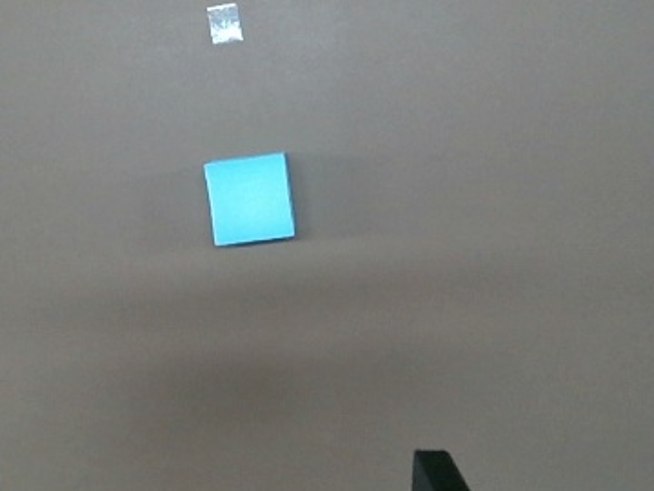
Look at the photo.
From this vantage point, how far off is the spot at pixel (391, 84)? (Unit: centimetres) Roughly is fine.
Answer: The depth is 56 centimetres.
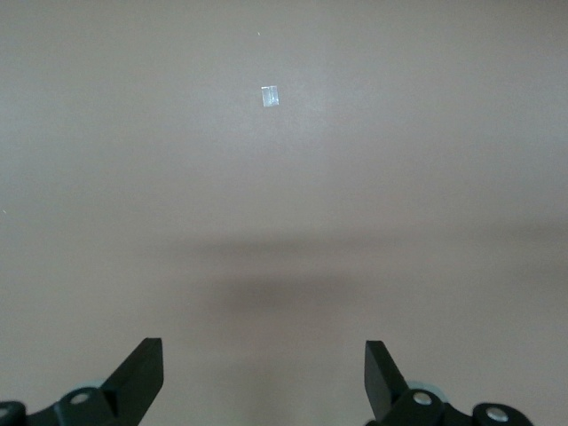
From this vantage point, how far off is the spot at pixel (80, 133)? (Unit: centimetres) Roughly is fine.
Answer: The depth is 54 centimetres.
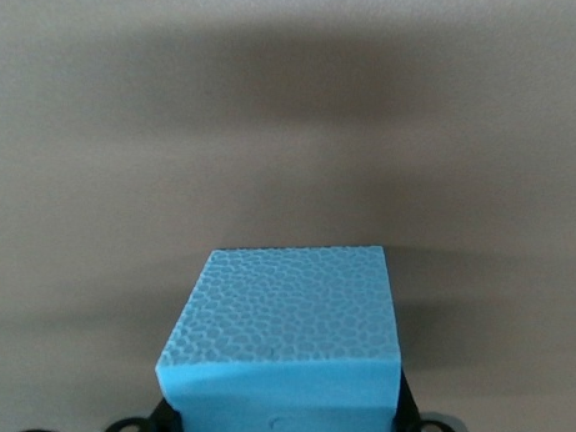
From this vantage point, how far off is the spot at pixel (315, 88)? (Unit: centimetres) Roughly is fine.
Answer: The depth is 14 centimetres.
